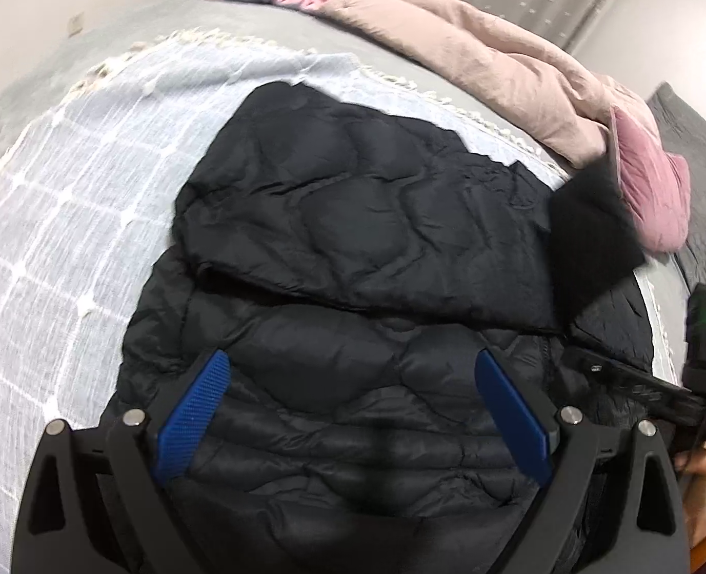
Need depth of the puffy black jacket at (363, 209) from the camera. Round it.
approx. 20 cm
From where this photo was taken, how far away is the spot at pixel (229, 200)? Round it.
approx. 18 cm
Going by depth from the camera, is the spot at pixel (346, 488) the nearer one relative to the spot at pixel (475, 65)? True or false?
true
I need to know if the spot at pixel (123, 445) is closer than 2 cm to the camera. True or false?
false
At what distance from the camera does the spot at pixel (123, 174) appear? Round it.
approx. 18 cm
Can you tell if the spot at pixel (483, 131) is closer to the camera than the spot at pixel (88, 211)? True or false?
false
